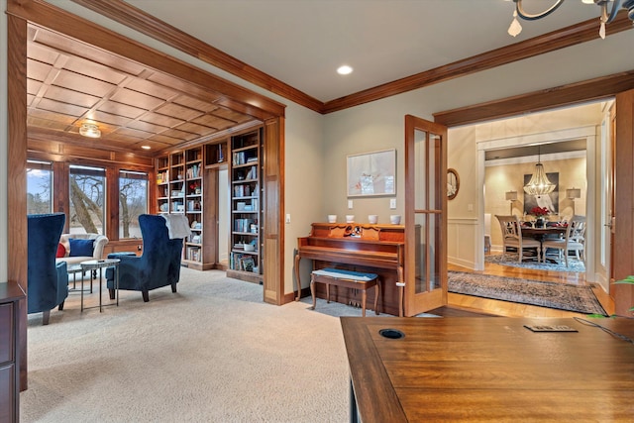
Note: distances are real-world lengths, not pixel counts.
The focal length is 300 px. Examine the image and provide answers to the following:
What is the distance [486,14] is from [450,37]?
1.20 ft

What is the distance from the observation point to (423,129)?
10.5 ft

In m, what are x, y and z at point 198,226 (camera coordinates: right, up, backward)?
(-2.55, -0.32, -6.40)

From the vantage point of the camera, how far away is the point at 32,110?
4.35 metres

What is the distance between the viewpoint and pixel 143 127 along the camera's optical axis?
17.1ft

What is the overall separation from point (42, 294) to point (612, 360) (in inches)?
165

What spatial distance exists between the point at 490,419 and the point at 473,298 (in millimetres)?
3697

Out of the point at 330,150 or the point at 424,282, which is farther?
the point at 330,150

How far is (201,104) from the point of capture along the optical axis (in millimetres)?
4070

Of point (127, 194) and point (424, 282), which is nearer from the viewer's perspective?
point (424, 282)

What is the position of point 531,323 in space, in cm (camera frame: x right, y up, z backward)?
(86, -45, -119)

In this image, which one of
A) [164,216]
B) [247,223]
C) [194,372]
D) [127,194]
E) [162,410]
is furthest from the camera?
[127,194]

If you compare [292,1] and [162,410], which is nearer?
[162,410]

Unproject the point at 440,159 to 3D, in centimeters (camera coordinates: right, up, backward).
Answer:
(142, 59, -342)

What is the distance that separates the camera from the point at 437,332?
1.11 metres

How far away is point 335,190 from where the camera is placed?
4.36 m

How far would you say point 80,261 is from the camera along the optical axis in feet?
14.5

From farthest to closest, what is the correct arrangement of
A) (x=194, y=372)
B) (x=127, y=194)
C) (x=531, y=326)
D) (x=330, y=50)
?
(x=127, y=194) → (x=330, y=50) → (x=194, y=372) → (x=531, y=326)

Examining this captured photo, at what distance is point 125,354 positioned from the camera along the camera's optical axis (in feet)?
7.95

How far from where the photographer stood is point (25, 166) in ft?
6.32

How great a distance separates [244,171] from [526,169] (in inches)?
320

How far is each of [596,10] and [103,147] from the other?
788 centimetres

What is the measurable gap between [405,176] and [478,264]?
144 inches
